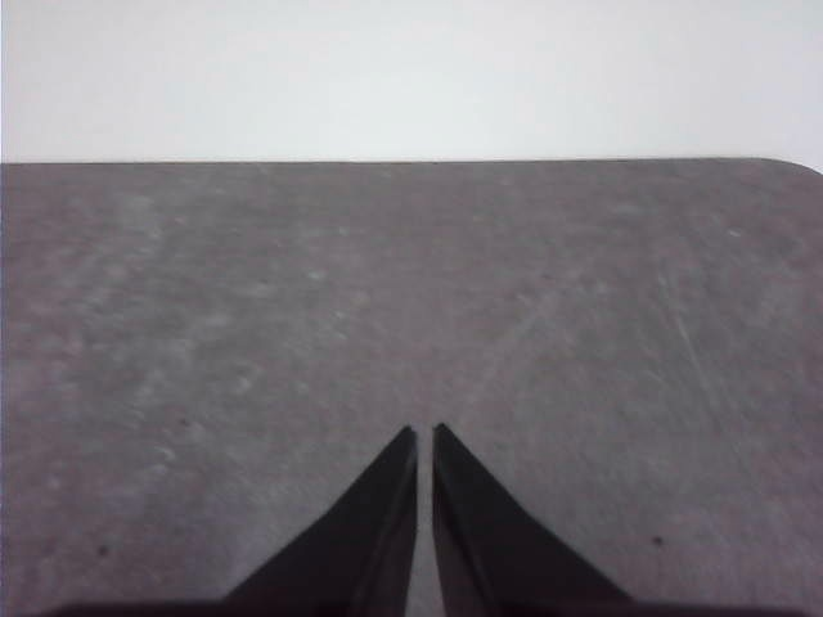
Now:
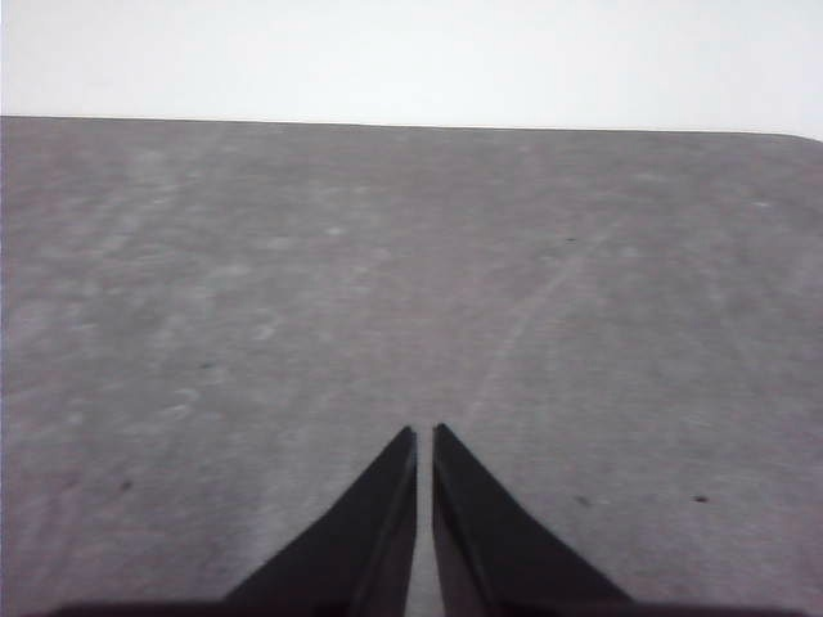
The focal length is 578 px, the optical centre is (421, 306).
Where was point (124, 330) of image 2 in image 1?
[107, 388]
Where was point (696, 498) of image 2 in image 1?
[653, 540]
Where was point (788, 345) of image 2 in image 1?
[754, 381]
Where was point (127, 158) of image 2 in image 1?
[116, 206]
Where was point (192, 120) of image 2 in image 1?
[180, 163]
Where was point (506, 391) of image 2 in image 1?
[475, 438]
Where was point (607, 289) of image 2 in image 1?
[578, 328]
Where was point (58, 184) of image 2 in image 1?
[48, 236]
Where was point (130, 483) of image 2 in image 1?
[106, 548]
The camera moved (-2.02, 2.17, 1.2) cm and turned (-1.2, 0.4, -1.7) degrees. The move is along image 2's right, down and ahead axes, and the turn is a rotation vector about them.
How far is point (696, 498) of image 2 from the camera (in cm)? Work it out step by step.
In image 1: (653, 540)
Lens distortion: small
Corrected for the turn = (653, 540) rotated by (1.2, -0.4, 1.7) degrees = (640, 532)
Disparity in x = 640 − 696 = -56 px
Pixels from centre = 640 − 421 = 219 px
Depth = (focal length × move right − pixels from centre × move ahead) / disparity = (578 × (-2.02) − 219 × 1.2) / (-56) = (-1167.56 − 262.8) / (-56) = -1430.36 / (-56) = 25.5 cm
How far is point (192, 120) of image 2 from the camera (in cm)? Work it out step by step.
In image 1: (180, 163)
Lens distortion: small
Corrected for the turn = (180, 163) rotated by (1.2, -0.4, 1.7) degrees = (178, 142)
Disparity in y = 142 − 120 = 22 px
Pixels from centre = 142 − 306 = -164 px
Depth = (focal length × move down − pixels from centre × move ahead) / disparity = (578 × 2.17 − (-164) × 1.2) / 22 = (1254.26 − (-196.8)) / 22 = 1451.06 / 22 = 66.0 cm
